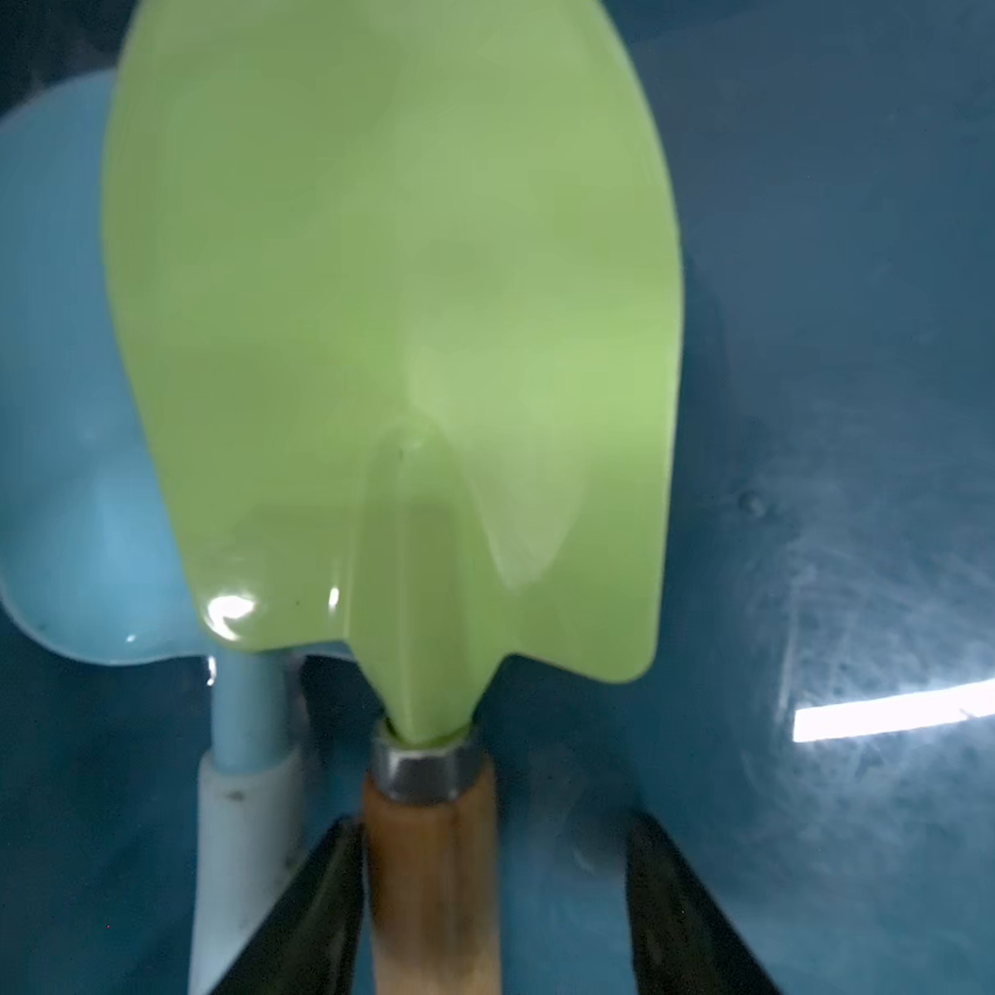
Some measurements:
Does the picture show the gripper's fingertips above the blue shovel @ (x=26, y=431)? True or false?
False
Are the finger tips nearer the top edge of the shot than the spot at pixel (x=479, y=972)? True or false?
True
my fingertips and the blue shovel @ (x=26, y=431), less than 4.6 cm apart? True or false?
False
